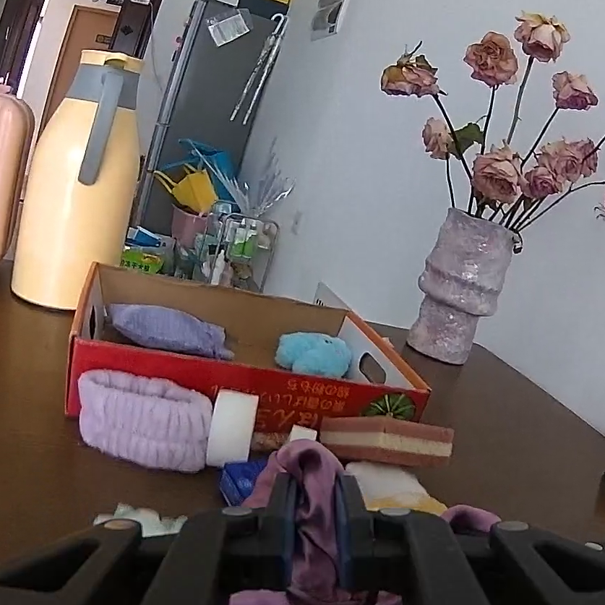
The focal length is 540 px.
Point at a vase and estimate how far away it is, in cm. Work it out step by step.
Pixel: (467, 267)
Opposite edges: (421, 275), (497, 303)
Size in pixels = √((497 − 421)² + (303 − 275)²) = 81 px
Real size ≈ 13.1 cm
Depth = focal length × real size / size in pixels = 540 × 13.1 / 81 = 87.3 cm
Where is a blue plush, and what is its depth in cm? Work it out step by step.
Pixel: (314, 355)
Opposite edges: (278, 349), (351, 359)
Size in pixels = √((351 − 278)² + (359 − 349)²) = 74 px
Real size ≈ 8.8 cm
Depth = focal length × real size / size in pixels = 540 × 8.8 / 74 = 64.2 cm
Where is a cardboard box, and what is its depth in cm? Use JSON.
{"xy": [347, 397], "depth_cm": 48.3}
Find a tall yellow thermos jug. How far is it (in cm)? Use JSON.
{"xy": [86, 162], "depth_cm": 52.3}
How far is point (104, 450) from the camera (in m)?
0.381
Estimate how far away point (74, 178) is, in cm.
54.3
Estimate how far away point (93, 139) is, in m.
0.508
